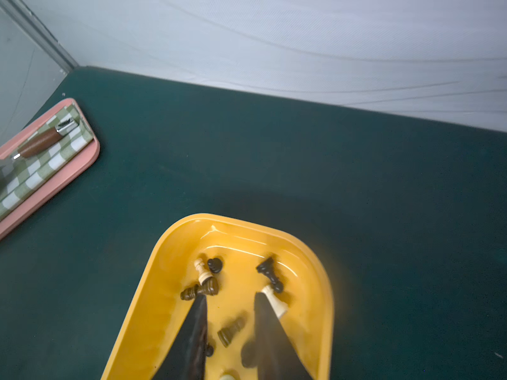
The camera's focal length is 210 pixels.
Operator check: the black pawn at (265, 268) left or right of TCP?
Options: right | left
right
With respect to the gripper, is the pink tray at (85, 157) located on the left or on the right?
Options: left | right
left
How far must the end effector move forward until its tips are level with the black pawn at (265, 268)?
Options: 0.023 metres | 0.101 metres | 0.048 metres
0.101 metres
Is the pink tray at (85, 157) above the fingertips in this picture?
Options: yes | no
yes
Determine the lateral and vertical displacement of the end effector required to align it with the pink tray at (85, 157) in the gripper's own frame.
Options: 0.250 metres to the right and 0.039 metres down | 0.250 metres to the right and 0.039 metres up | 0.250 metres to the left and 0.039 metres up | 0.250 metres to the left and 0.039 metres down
0.250 metres to the left and 0.039 metres down
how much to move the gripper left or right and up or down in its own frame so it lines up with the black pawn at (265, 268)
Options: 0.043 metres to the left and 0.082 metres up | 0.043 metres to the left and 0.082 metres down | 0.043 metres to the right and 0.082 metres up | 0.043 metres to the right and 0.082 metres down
0.043 metres to the right and 0.082 metres down
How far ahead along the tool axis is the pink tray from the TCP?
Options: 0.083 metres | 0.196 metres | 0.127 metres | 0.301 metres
0.301 metres
